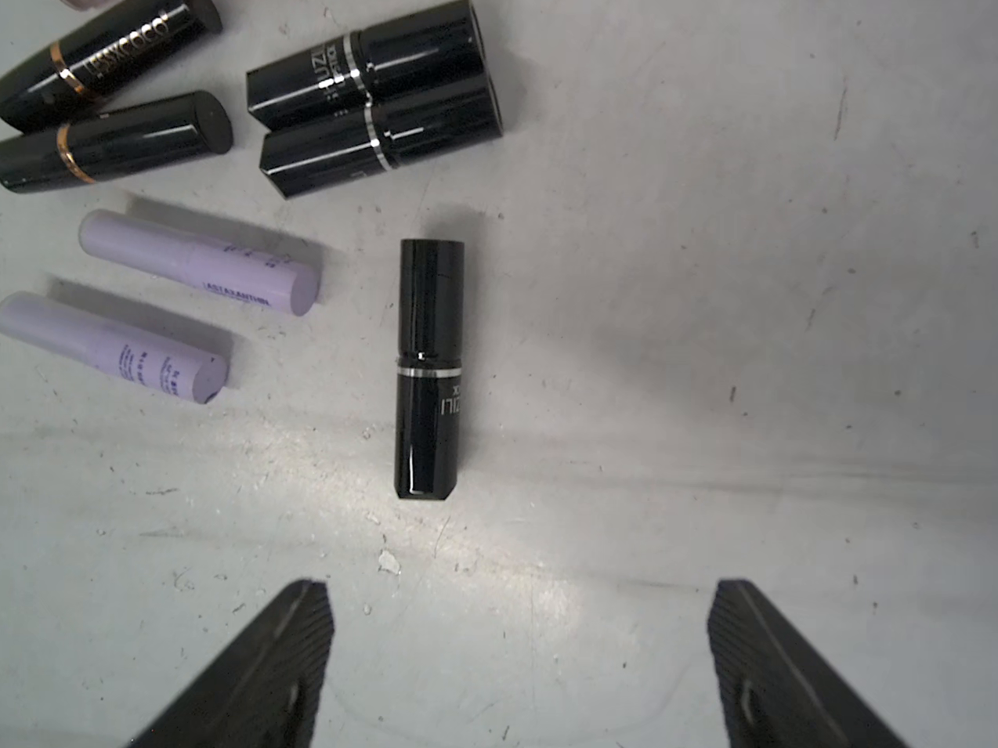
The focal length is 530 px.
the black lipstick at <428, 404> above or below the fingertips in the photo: Above.
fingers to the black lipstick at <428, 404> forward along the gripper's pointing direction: 6.9 centimetres.
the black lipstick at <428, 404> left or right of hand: Left.
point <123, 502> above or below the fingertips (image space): Above.
